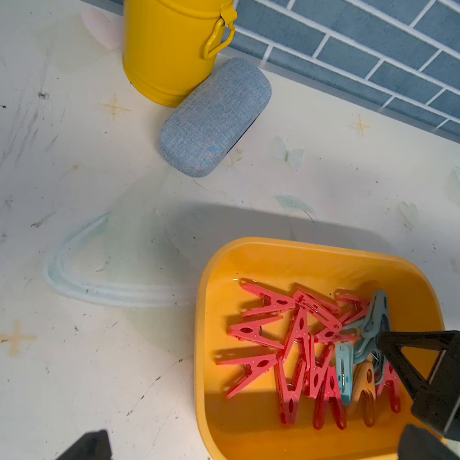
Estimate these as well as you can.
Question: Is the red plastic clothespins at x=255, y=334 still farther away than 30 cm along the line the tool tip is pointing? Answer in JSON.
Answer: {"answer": false}

